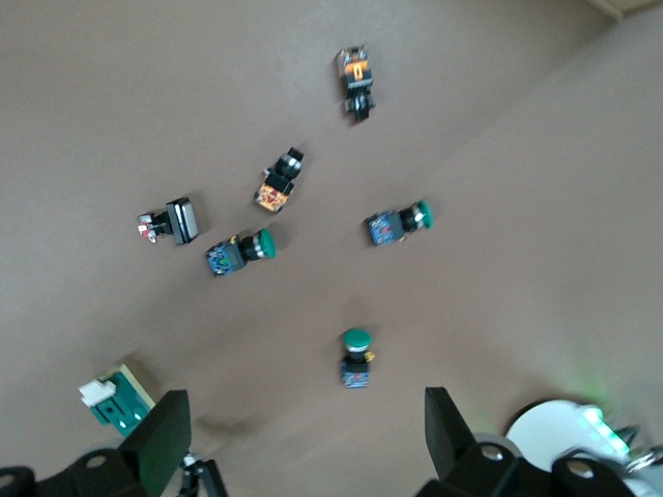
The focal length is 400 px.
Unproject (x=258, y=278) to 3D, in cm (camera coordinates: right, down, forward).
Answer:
(-9.8, 3.6, 52.1)

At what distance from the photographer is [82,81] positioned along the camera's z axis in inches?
17.05

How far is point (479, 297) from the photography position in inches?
22.57

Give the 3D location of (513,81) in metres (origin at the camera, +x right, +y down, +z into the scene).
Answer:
(0.224, -0.211, 0.496)

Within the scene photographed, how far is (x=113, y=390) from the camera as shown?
0.489m

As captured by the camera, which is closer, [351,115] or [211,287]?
[351,115]

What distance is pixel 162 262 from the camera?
1.634 ft

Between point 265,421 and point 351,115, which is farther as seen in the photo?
point 265,421

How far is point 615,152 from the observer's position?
1.775 ft

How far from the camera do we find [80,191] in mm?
463

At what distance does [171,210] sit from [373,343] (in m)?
0.321

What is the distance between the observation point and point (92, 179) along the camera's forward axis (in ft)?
1.512

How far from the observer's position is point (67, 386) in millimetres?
526

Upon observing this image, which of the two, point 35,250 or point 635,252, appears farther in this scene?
point 635,252

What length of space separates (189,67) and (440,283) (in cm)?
41.4

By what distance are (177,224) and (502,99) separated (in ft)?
1.392

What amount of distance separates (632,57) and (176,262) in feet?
2.083
